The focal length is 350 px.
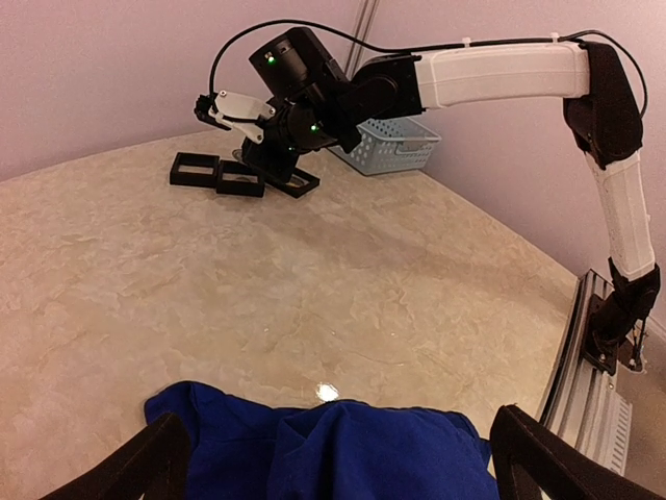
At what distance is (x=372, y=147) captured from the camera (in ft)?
2.066

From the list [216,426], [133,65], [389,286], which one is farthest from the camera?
[133,65]

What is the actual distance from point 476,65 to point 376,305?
0.897 feet

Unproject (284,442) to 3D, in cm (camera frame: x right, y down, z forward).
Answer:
(-3.0, 12.3, 20.6)

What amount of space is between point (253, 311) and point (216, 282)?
5.3 centimetres

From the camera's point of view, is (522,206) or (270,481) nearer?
(270,481)

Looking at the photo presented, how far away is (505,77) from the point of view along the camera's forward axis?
0.951 feet

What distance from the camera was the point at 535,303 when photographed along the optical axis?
488 millimetres

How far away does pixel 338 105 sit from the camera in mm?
330

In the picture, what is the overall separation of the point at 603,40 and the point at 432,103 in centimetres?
50.2

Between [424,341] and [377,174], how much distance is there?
389mm

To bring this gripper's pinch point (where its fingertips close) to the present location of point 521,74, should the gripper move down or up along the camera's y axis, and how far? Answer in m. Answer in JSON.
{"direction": "up", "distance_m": 0.214}

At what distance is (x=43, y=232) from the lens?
13.60 inches

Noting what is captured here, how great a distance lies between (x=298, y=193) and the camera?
0.543 meters

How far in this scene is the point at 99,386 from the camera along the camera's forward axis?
0.242 m

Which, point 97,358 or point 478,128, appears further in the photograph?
point 478,128

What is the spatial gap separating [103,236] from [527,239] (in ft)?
2.538

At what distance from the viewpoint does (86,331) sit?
0.903 ft

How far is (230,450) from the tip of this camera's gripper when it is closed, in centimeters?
18.0

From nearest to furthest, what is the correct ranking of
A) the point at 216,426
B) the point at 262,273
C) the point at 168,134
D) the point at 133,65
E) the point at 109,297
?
1. the point at 216,426
2. the point at 109,297
3. the point at 262,273
4. the point at 133,65
5. the point at 168,134

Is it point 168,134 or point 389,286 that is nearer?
point 389,286

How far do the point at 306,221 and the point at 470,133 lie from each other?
456 mm

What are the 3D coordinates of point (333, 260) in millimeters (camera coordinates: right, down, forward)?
(2, 17, 449)

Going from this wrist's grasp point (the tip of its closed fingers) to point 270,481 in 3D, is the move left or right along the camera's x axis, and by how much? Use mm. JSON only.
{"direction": "left", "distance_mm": 35}

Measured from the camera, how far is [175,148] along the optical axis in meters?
0.577

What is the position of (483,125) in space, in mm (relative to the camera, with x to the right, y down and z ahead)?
(322, -257, 702)

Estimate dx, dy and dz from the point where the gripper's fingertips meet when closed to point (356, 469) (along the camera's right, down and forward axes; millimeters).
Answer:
(12, 64, 75)
